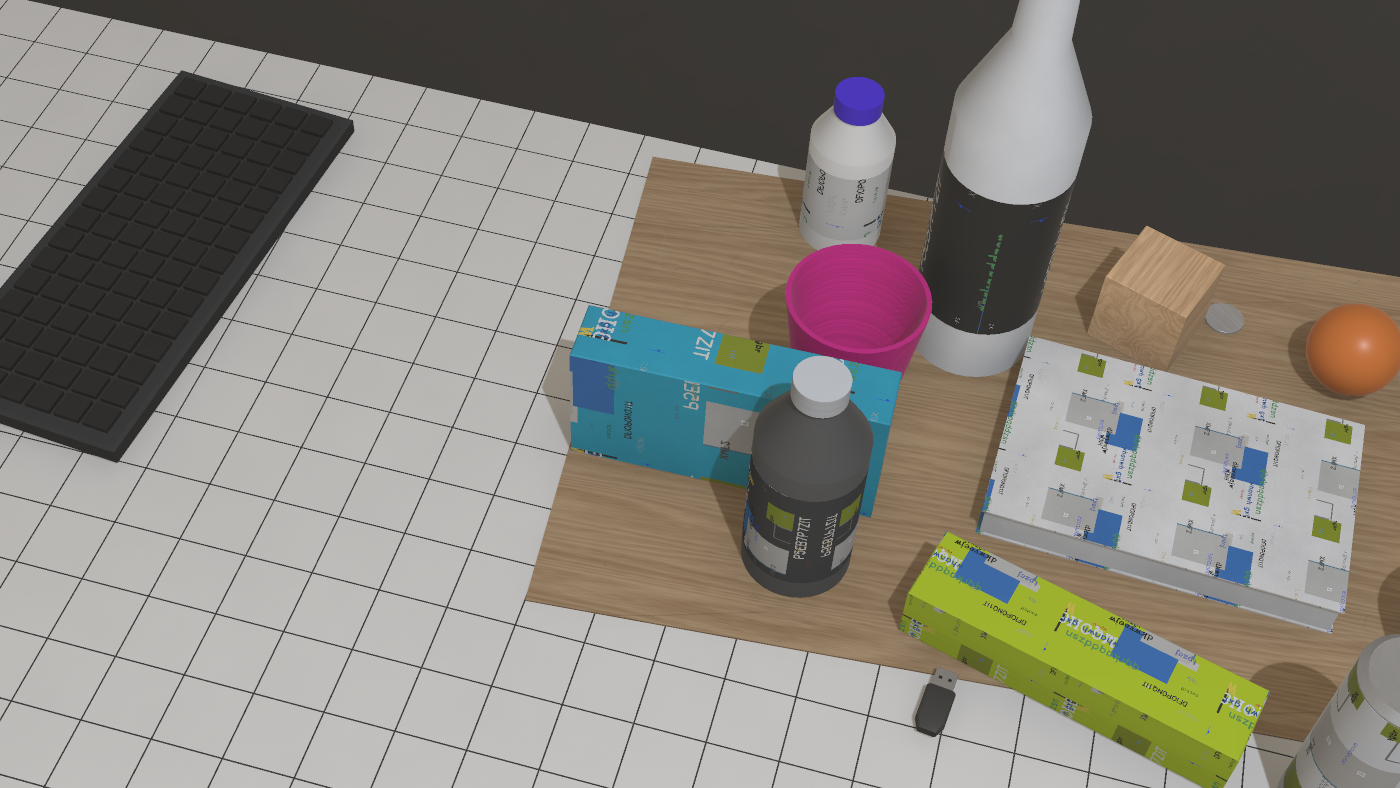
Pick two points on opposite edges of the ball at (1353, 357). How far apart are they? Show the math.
Physical span ≈ 5.5 cm
Edge pixels: (1353, 304), (1353, 395)
Span in the image = 395 − 304 = 91 px
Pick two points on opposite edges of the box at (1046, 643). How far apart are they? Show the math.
Physical span ≈ 18.6 cm
Edge pixels: (917, 579), (1246, 743)
Span in the image = √((1246 − 917)² + (743 − 579)²) = 368 px
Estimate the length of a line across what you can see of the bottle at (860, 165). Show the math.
Physical span ≈ 5.2 cm
Edge pixels: (807, 158), (890, 170)
Span in the image = √((890 − 807)² + (170 − 158)²) = 84 px
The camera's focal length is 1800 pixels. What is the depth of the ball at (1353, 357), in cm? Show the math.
Distance = focal length × physical span ÷ span in the image = 1800 × 5.5 ÷ 91 = 108.8 cm
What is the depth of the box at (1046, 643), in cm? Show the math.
Distance = focal length × physical span ÷ span in the image = 1800 × 18.6 ÷ 368 = 91.0 cm
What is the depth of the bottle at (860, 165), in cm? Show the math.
Distance = focal length × physical span ÷ span in the image = 1800 × 5.2 ÷ 84 = 111.4 cm
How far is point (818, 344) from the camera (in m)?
1.006
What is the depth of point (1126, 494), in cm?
102.8
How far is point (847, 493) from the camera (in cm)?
93.3
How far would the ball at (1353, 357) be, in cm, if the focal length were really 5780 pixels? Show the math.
Distance = focal length × physical span ÷ span in the image = 5780 × 5.5 ÷ 91 = 349.3 cm
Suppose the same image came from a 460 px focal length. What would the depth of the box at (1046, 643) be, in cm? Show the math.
Distance = focal length × physical span ÷ span in the image = 460 × 18.6 ÷ 368 = 23.2 cm
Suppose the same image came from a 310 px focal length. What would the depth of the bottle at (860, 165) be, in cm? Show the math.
Distance = focal length × physical span ÷ span in the image = 310 × 5.2 ÷ 84 = 19.2 cm
